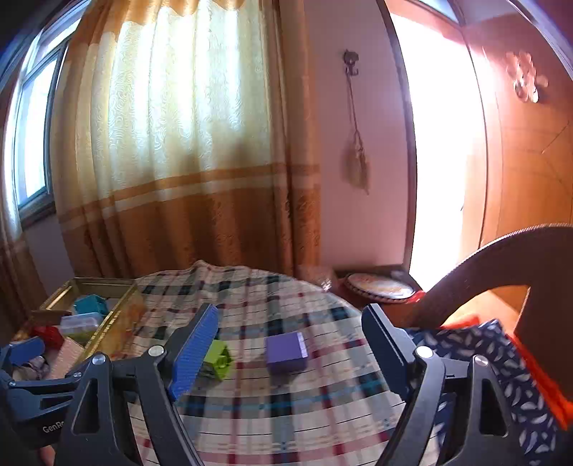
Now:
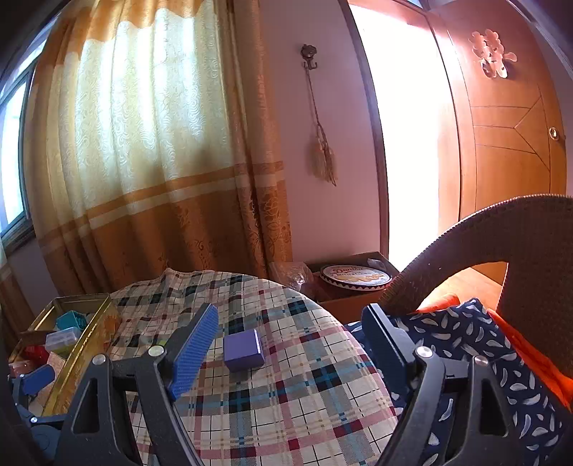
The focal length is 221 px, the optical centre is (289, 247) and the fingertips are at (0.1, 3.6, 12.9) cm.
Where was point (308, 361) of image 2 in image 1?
[352, 368]
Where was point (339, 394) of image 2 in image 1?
[382, 401]
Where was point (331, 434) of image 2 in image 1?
[375, 439]
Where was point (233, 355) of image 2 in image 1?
[277, 357]
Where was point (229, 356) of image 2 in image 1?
[273, 357]
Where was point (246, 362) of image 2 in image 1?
[290, 365]
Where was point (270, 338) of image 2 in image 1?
[313, 342]
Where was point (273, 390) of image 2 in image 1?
[317, 395]
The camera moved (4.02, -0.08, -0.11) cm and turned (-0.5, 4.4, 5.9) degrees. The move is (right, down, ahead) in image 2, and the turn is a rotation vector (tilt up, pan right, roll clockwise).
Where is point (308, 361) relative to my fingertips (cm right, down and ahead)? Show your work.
In image 1: (352, 368)
Lens distortion: too large to triangulate
Estimated depth ~ 19.0 cm
Right of the camera ~ 1.8 cm
Down from the camera ~ 11.0 cm
From the fingertips = (right, down, depth) - fingertips = (1.8, 11.0, 19.0) - (0.1, 3.6, 12.9) = (1.7, 7.4, 6.1) cm
Would the fingertips close on that exact spot? no
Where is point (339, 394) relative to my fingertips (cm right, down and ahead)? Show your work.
In image 1: (382, 401)
Lens distortion: too large to triangulate
Estimated depth ~ 14.9 cm
Right of the camera ~ 4.2 cm
Down from the camera ~ 12.2 cm
From the fingertips = (right, down, depth) - fingertips = (4.2, 12.2, 14.9) - (0.1, 3.6, 12.9) = (4.1, 8.6, 2.0) cm
Would the fingertips close on that exact spot? no
